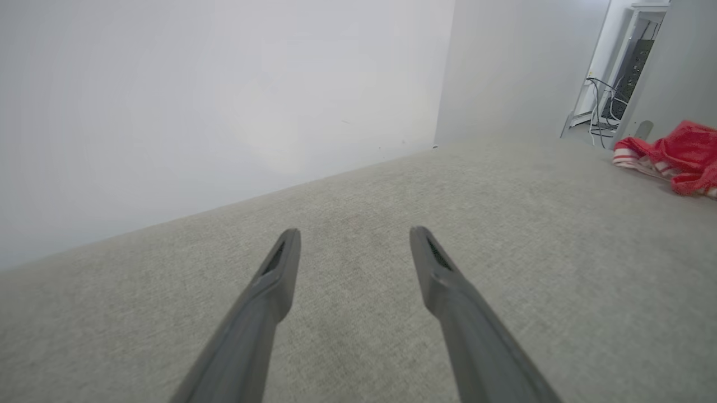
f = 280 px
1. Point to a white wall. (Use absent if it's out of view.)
(196,112)
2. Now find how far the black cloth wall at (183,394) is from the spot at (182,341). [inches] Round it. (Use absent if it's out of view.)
absent
